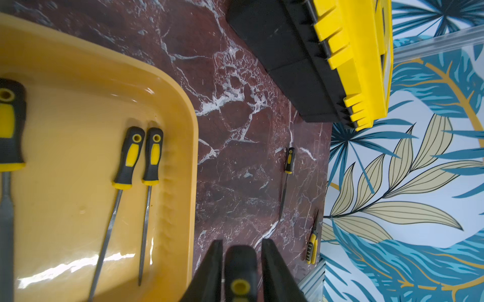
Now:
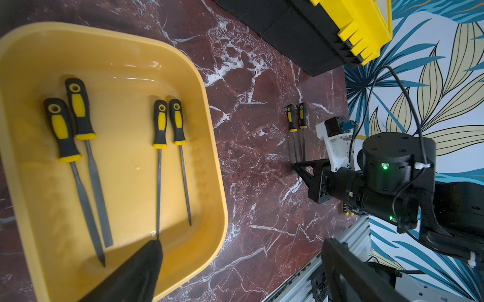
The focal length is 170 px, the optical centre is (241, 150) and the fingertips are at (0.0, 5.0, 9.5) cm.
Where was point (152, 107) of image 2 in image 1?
[124, 135]
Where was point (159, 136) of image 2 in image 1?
[124, 173]
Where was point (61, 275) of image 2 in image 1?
out of view
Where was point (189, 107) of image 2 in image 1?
[172, 144]
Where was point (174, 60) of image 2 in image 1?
[164, 87]
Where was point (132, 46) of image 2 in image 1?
[111, 63]
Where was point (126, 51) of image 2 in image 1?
[101, 65]
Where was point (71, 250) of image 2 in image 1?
out of view
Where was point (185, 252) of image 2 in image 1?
out of view
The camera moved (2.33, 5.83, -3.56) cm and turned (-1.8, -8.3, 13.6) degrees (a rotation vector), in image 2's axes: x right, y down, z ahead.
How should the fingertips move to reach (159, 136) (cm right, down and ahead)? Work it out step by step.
Same point in image 1: (124, 173)
Lens distortion: small
Without the rotation = (124, 173) rotated by (1.8, 8.3, -13.6) degrees = (165, 188)
Disparity in y = 188 − 136 = 52 px
Pixels from centre = 188 − 150 = 38 px
Depth = (focal length × move down − pixels from centre × move ahead) ÷ disparity = (170 × 5.83 − 38 × (-3.56)) ÷ 52 = (991.1 − (-135.28)) ÷ 52 = 1126.38 ÷ 52 = 21.7 cm
Right of the camera = (x − centre x) × depth ÷ focal length = (159 − 241) × 21.7 ÷ 170 = -10.5 cm
Down from the camera = (y − centre y) × depth ÷ focal length = (136 − 150) × 21.7 ÷ 170 = -1.8 cm
From the fingertips = (right, down, depth) − fingertips = (-10.5, -1.8, 21.7) − (0.0, 5.0, 9.5) = (-10.5, -6.8, 12.2) cm
If I closed now, would that point be between the fingertips? no
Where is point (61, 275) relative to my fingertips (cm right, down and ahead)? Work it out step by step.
Same point in image 1: out of view, so can't triangulate
Depth by eye ≈ 14.5 cm
Right of the camera ≈ -15.5 cm
Down from the camera ≈ 10.1 cm
From the fingertips = (right, down, depth) − fingertips = (-15.5, 10.1, 14.5) − (0.0, 5.0, 9.5) = (-15.5, 5.1, 5.0) cm
If I closed now, would that point be between the fingertips? no
